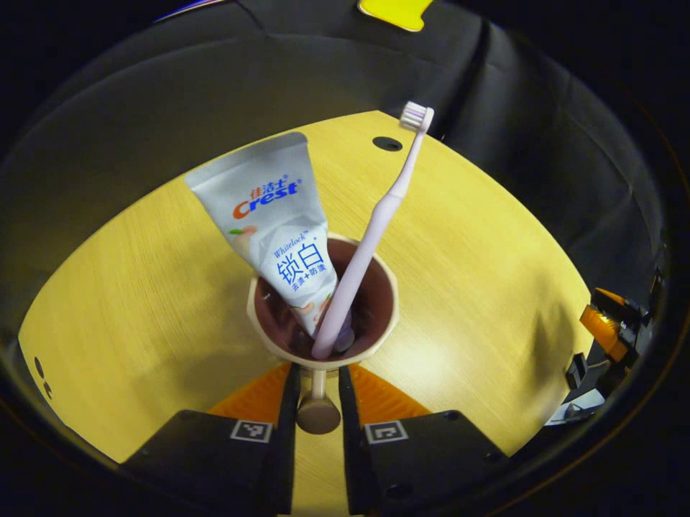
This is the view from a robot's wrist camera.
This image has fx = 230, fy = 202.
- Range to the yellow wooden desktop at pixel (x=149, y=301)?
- 0.19 m
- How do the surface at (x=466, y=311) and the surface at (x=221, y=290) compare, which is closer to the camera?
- the surface at (x=221, y=290)
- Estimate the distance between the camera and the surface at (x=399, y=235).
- 0.30 m
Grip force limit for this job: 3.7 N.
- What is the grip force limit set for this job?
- 3.7 N
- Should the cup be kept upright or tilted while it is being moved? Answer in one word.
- Upright
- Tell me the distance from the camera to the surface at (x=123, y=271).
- 0.20 m
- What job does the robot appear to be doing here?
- Moving a cup of toiletries
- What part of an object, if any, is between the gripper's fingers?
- The cup's handle
